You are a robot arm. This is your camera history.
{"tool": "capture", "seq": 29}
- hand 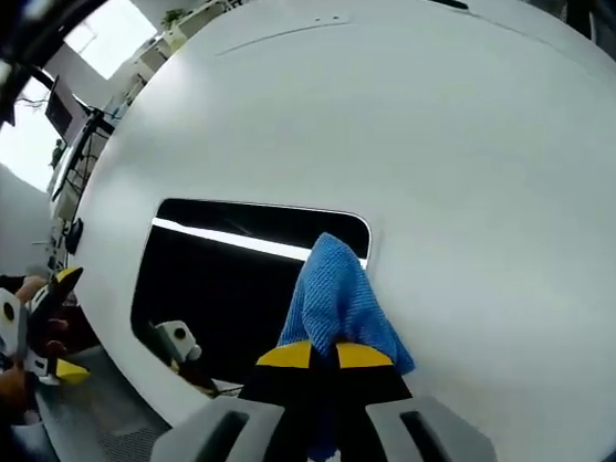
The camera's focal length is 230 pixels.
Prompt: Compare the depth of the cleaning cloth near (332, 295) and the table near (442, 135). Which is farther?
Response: The table

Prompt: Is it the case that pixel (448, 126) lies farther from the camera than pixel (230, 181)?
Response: No

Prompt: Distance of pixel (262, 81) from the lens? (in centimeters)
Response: 23.5 cm

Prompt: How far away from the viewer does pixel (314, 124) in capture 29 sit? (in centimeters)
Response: 18.4 cm

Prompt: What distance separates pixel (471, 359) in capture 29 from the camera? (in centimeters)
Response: 9.8 cm

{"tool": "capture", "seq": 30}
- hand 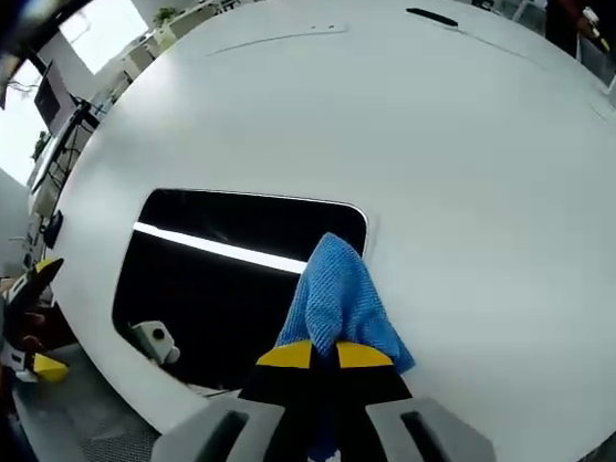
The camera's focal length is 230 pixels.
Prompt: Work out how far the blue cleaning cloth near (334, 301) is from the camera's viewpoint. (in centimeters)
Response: 9.8 cm

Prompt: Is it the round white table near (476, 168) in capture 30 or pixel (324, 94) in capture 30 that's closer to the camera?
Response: The round white table near (476, 168) in capture 30

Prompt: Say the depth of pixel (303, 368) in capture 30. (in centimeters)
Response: 7.6 cm

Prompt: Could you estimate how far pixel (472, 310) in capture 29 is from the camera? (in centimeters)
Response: 10.7 cm

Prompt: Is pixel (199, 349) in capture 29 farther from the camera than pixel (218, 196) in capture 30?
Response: No

